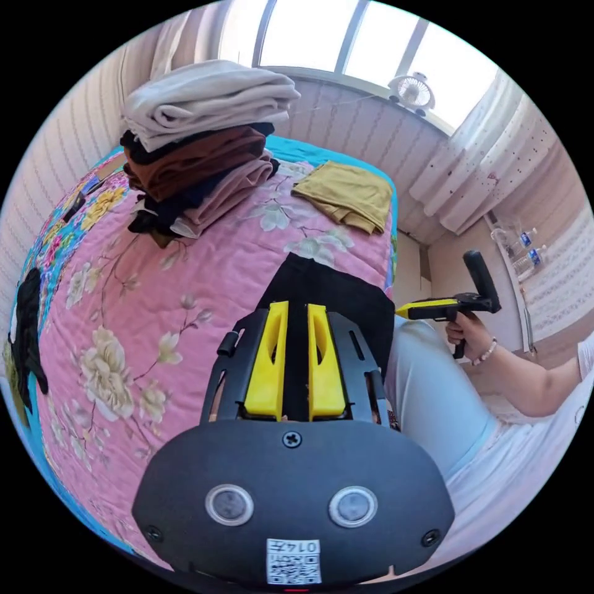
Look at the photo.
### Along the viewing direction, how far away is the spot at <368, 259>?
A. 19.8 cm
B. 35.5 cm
B

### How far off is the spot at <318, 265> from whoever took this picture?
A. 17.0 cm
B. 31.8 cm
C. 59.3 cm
B

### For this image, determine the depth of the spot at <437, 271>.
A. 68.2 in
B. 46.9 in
B

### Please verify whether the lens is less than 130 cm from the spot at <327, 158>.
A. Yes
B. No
A

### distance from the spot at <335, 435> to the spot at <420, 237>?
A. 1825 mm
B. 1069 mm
A

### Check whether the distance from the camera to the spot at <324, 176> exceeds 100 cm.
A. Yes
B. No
B

